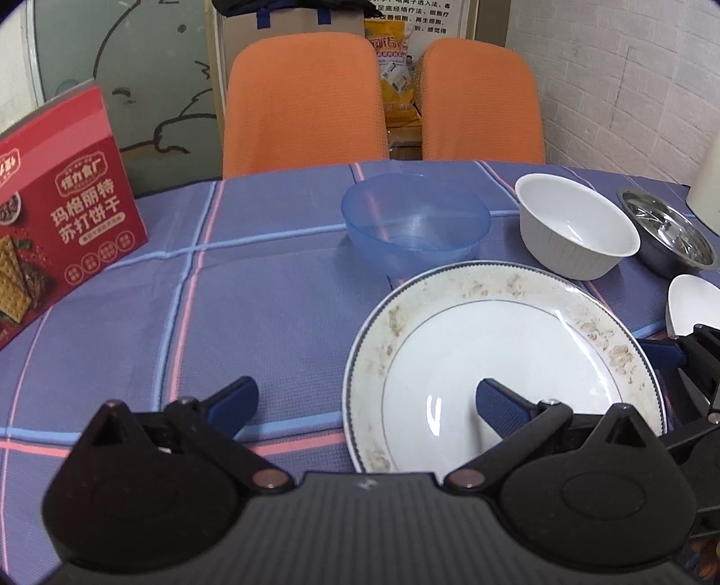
Operator: What distance is the point at (354, 275) from the camera at, in mm? No need to be exact. Digits only.
Robot: 228
Operator: The blue bowl @ (414, 222) is it farther from camera than the point at (386, 68)?
Robot: No.
Operator: If I'm looking through this camera, how far away is the point at (466, 407), in mm? No need to be exact. Digits only.
Robot: 160
Operator: What's the depth of the counter @ (270, 293) in this frame, in mm? No need to be exact. Digits only.
Robot: 215
